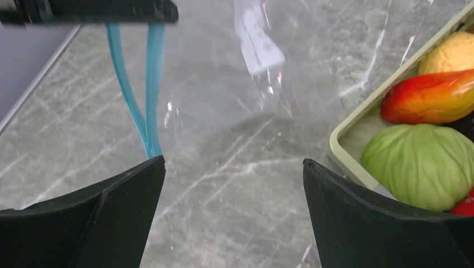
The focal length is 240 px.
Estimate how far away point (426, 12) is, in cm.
35.2
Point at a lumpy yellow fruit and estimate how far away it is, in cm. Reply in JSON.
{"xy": [450, 58], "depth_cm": 26.2}
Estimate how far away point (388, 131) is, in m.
0.26
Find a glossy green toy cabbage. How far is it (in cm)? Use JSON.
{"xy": [417, 156], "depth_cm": 22.2}
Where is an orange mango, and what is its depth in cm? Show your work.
Position in the image: (430, 99)
Edge pixels: (425, 75), (430, 123)
Apparent span = sqrt((430 - 425)**2 + (123 - 75)**2) = 48 px
Actual span ~ 5.1 cm
Distance = focal length * actual span / apparent span = 240 * 5.1 / 48 = 25.5 cm
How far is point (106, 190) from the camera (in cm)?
9.1
